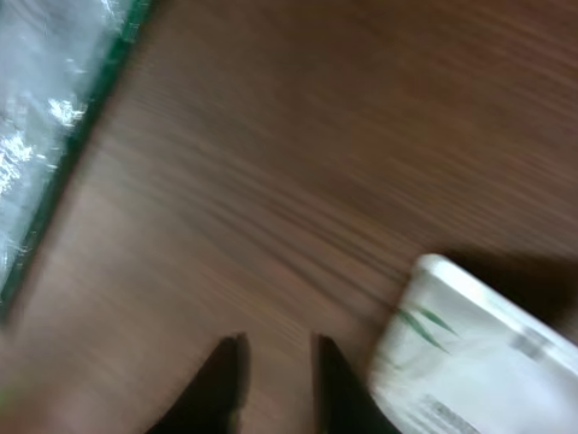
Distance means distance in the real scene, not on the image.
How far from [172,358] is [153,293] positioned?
0.035 m

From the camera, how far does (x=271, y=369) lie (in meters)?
0.174

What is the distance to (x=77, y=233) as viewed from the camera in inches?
7.47

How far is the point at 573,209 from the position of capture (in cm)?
12.2

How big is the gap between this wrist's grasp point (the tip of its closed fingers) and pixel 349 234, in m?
0.064

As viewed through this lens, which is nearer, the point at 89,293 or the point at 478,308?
the point at 478,308

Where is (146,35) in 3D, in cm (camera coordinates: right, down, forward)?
(-5.6, -7.1, 15.0)

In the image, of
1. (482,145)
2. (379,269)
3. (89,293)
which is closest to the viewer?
(482,145)

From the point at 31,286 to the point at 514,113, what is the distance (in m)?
0.243

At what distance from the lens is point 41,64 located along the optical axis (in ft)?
0.492

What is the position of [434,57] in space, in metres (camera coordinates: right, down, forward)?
(0.045, -0.049, 0.122)

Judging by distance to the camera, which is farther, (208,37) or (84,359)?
(84,359)

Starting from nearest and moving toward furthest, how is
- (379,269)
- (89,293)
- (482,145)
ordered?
(482,145) < (379,269) < (89,293)

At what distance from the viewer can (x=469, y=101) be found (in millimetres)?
122

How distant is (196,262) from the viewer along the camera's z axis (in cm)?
17.1

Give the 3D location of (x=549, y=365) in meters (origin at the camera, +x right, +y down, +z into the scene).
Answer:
(0.086, 0.049, 0.132)

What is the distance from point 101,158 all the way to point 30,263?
0.280ft

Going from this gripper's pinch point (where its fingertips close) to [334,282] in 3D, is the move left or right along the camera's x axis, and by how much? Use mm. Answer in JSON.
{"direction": "right", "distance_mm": 22}

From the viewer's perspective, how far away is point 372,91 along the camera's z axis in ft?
0.426

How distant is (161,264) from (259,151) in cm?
7.3

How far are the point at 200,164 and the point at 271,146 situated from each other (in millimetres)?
32

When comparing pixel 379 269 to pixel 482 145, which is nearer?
pixel 482 145

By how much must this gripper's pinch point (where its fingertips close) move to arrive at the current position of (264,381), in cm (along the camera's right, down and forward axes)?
(-0.7, 4.0, 8.2)

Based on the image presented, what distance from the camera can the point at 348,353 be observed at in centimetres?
15.9

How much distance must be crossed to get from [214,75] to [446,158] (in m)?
0.088

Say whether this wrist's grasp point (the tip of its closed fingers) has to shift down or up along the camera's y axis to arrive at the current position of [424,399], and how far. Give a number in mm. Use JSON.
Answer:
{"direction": "down", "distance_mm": 35}

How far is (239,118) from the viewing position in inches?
5.79
